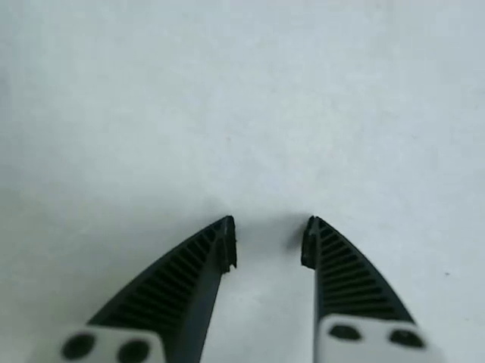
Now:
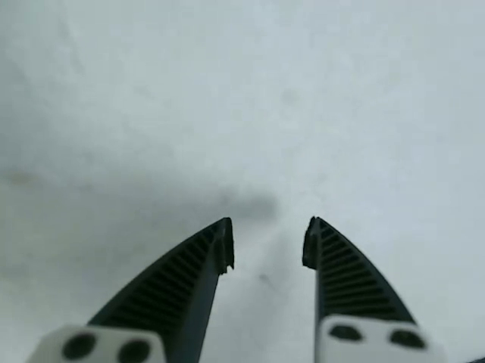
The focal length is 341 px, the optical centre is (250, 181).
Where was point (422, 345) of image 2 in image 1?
on the gripper
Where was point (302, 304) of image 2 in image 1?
out of view
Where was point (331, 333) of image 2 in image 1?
on the gripper
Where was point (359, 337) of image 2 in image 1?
on the gripper
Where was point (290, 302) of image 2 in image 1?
out of view
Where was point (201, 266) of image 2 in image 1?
on the gripper
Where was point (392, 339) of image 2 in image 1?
on the gripper
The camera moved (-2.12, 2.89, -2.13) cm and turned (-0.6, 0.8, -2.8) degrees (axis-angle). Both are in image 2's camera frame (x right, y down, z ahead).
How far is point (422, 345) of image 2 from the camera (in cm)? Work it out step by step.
Same point in image 1: it moves with the camera, so can't triangulate
Estimated depth: about 7.3 cm
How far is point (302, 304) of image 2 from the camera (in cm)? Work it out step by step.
Same point in image 1: out of view, so can't triangulate
Estimated depth: about 16.5 cm
